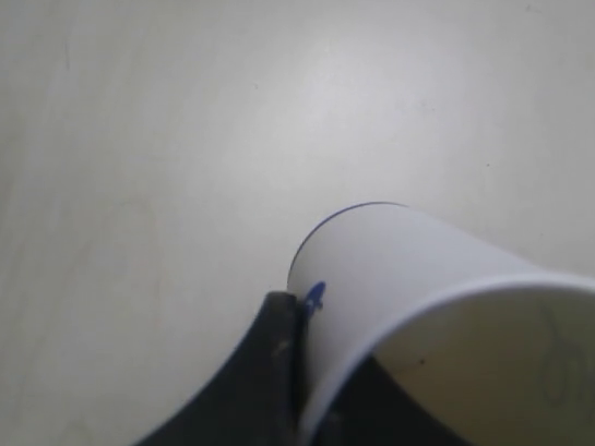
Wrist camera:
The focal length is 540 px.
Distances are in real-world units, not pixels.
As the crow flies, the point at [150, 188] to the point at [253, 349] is 11.2 cm.
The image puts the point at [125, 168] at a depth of 19.0 cm.
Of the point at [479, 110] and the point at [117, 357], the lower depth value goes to the point at [117, 357].
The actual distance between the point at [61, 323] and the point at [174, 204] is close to 5.1 cm.
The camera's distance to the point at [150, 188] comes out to 18.9 cm.
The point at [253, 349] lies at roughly 9.2 cm from the camera.
